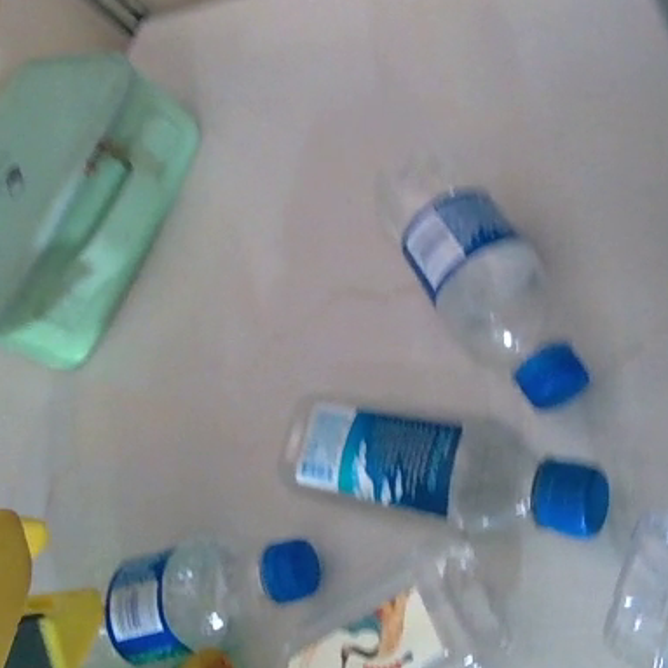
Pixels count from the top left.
If the image were mistakenly rotated a full 360 degrees, which side of centre would the blue cap seen at column 571, row 494 land on, left or right?
=> right
Compared with panning right, does panning the camera left carry more or less chance of the blue-capped bottle seen at column 482, row 274 blocking the middle of the view?
=> less
Would an arrow drawn from the gripper pointing toward the blue-capped bottle seen at column 482, row 274 aim to the right or left?
=> right
An arm moving in from the image's right side grabs the first object it reaches horizontally. Which is it, the white-capped bottle seen at column 412, row 646 or the blue cap seen at column 571, row 494?
=> the blue cap
